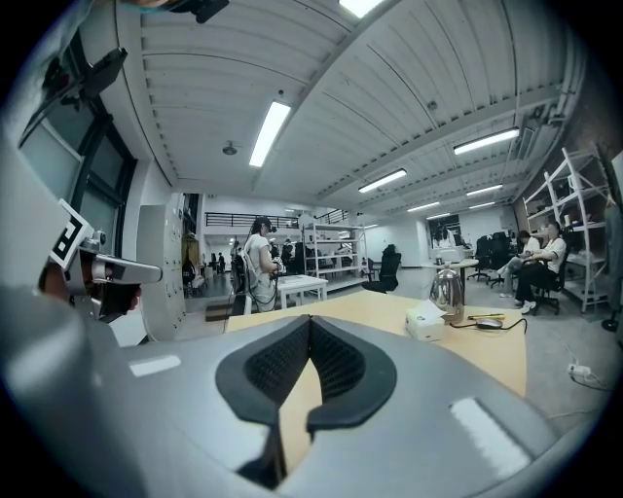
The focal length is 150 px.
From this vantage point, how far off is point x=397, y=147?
Approx. 2.16 m
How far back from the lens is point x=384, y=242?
Approx. 5.37 m
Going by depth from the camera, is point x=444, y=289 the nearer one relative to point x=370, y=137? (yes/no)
Yes
